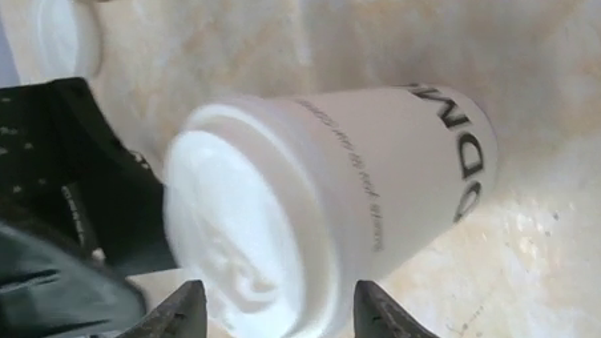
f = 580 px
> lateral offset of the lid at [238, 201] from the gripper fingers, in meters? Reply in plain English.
The arm's lateral step to align the jaws with the lid at [238, 201] is 0.014 m to the left.
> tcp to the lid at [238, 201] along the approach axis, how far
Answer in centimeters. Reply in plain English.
The gripper's remaining advance to be level with the lid at [238, 201] is 3.8 cm.
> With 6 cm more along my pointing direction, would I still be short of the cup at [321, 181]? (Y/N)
N
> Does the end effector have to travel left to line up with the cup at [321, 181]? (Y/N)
N
